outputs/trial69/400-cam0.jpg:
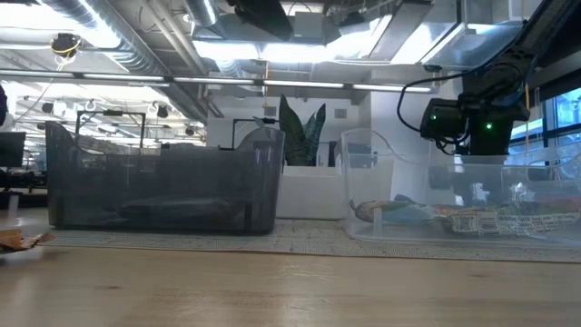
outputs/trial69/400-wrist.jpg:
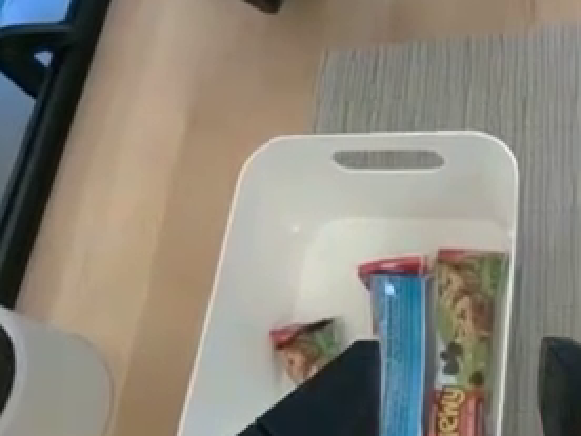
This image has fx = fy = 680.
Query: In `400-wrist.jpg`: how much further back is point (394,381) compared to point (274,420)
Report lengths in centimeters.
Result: 24.9
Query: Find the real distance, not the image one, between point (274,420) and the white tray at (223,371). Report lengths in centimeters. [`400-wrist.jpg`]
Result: 26.0
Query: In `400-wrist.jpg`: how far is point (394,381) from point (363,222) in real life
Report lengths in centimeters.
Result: 11.2
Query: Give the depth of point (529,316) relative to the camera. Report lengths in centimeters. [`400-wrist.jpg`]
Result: 34.9
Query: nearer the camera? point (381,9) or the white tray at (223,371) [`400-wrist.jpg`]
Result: white tray at (223,371)
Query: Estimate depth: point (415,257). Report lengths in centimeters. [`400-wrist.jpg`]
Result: 36.4
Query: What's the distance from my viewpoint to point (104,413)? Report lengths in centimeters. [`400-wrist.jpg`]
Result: 41.2
